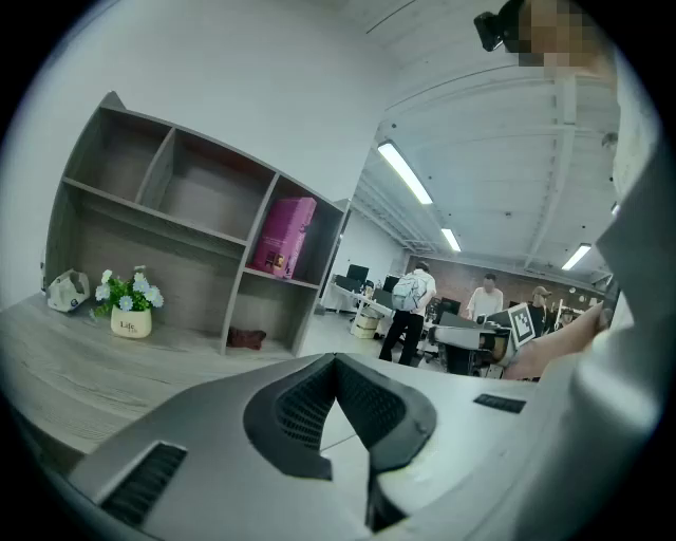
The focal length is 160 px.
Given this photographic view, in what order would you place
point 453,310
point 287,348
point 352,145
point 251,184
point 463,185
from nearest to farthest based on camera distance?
1. point 251,184
2. point 287,348
3. point 352,145
4. point 463,185
5. point 453,310

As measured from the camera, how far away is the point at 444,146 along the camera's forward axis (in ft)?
4.685

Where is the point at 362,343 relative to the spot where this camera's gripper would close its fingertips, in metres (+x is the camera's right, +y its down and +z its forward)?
(0.409, 1.309, 2.605)

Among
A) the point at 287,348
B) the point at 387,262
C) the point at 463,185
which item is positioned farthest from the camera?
the point at 387,262

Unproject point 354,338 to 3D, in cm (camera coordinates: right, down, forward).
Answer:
(27.3, 131.0, 283.8)

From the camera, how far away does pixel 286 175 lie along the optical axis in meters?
0.400

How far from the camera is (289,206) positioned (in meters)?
0.461

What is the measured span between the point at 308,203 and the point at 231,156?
258mm

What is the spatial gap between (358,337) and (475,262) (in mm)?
4033

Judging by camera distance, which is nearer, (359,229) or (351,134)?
(351,134)

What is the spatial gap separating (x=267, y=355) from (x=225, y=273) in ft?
1.026

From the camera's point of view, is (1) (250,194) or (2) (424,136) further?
(2) (424,136)

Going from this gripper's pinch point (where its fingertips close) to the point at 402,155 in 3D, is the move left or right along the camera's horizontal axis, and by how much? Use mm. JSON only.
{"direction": "right", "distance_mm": 680}

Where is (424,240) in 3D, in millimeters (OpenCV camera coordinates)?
(2429, -828, 4245)

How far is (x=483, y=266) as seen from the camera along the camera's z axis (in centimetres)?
369.7

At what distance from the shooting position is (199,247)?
398 millimetres

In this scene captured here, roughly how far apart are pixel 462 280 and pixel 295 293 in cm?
521.5

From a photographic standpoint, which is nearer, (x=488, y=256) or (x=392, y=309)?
(x=392, y=309)

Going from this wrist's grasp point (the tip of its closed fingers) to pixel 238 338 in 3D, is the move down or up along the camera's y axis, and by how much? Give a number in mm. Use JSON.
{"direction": "down", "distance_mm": 179}

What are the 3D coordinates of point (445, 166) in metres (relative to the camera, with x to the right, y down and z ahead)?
(1.444, -1.410, 1.725)

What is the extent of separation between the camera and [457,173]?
1737mm

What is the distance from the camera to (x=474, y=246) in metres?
3.548

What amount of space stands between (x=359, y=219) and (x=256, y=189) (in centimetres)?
374.3

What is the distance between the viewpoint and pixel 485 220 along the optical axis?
2.363m

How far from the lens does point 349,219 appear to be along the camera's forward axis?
3.810 meters

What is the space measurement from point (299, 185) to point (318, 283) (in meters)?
0.321

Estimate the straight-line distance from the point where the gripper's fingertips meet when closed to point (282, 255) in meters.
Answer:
0.384
